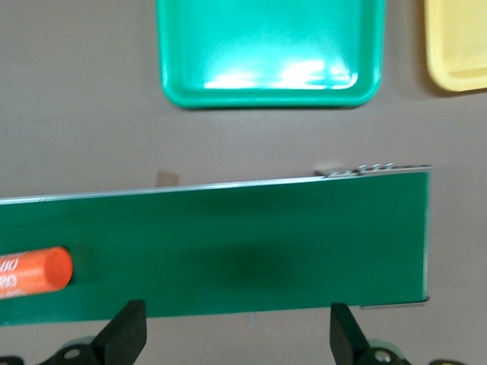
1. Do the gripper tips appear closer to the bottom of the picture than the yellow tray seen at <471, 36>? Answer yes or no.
Yes.
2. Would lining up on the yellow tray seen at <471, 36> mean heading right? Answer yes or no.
yes
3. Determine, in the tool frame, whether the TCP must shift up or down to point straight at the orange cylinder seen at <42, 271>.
The gripper should go down.
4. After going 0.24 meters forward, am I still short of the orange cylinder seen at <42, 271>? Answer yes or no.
no
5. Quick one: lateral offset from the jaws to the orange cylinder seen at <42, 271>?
Just about 21 centimeters left.
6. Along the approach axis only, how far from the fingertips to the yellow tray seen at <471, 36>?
23 centimeters from the fingertips.
